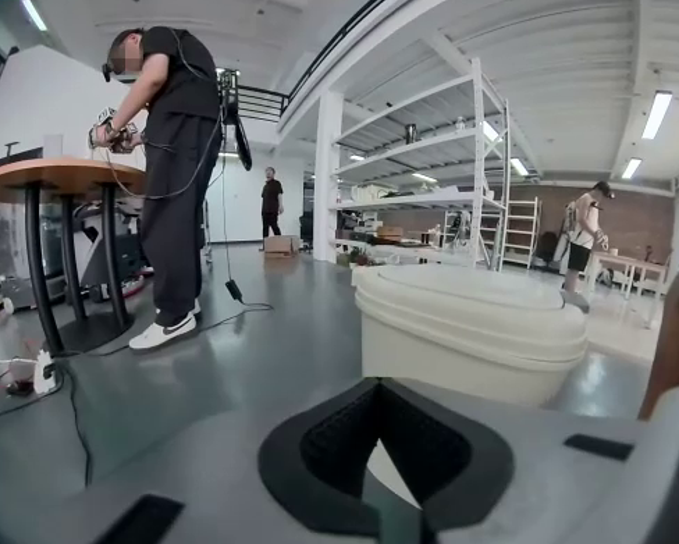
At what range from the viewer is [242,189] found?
5.168m

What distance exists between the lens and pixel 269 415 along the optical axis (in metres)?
0.500

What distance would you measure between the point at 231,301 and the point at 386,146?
2551 millimetres

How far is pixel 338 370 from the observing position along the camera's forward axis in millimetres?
701

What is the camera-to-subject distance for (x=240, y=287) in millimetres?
1661

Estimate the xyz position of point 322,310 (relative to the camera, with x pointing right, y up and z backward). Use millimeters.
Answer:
(-104, -229, -1231)

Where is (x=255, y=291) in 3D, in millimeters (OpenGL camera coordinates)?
(-643, -147, -1581)

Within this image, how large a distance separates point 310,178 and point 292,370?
19.892 feet

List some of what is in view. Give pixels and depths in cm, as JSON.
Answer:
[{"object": "bin", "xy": [470, 326], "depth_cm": 15.7}]

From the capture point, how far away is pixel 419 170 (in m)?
2.077

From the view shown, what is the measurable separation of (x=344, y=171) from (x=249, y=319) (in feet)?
6.530

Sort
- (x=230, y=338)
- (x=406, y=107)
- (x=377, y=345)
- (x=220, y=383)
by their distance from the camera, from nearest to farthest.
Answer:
(x=377, y=345) < (x=220, y=383) < (x=230, y=338) < (x=406, y=107)

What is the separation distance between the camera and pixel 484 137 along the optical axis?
3.307 ft

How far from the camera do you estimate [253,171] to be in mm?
5191

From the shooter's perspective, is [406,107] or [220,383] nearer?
[220,383]

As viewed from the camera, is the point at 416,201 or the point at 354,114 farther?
the point at 354,114

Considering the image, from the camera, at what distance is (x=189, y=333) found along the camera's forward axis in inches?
35.63

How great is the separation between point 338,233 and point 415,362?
253.0 centimetres
